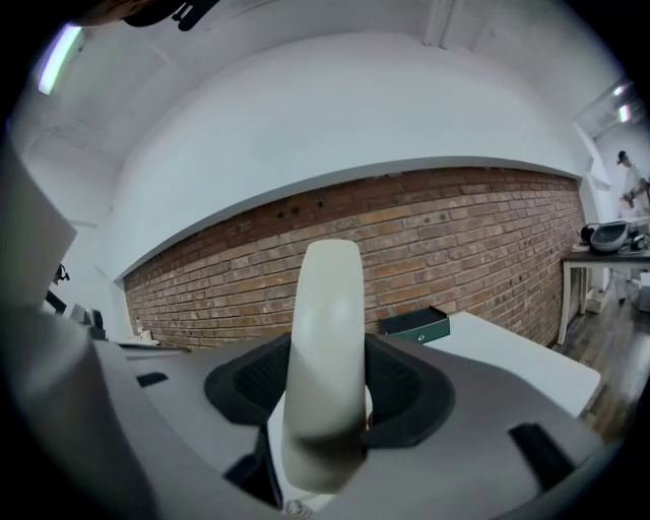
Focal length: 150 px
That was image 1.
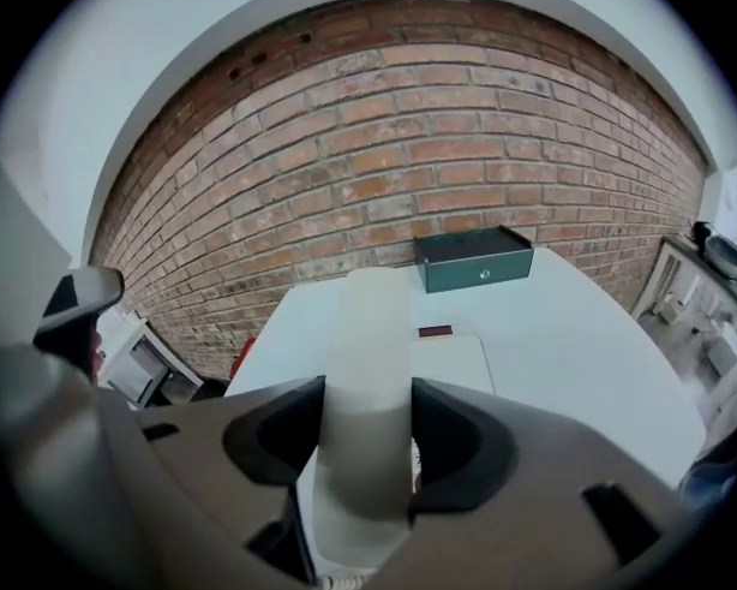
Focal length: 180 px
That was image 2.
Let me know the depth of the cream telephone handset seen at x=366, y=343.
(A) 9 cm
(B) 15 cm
A

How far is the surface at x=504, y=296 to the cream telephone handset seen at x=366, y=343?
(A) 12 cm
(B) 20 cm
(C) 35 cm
C

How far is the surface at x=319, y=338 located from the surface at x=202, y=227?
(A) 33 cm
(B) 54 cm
B

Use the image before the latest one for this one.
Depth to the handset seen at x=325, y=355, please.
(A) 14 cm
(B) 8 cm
B

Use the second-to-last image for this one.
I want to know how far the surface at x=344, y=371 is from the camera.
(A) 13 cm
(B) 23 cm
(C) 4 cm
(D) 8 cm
D

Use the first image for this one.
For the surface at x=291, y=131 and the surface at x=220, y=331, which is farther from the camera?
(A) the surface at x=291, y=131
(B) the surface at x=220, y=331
B

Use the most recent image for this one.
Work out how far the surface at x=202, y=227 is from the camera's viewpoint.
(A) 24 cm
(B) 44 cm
B

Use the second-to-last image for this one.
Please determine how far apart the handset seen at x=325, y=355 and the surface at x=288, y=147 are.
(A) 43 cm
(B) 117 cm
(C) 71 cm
C

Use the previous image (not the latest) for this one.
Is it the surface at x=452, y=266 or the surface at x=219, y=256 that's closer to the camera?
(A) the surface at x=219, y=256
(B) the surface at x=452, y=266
B

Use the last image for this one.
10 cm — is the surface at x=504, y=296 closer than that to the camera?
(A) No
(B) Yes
A

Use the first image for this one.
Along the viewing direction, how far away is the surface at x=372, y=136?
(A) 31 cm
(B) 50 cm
B

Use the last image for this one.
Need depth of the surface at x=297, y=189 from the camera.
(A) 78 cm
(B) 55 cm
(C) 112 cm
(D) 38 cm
D

